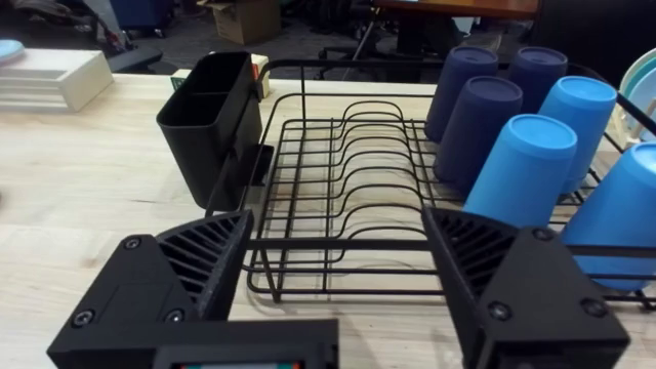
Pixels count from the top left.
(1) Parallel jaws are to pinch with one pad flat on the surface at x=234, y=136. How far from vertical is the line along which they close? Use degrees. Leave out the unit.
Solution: 83
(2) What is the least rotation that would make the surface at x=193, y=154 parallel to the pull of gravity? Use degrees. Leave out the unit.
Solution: 4
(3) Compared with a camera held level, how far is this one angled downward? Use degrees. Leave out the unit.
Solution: 41
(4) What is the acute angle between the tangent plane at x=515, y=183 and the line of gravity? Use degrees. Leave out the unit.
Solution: 6
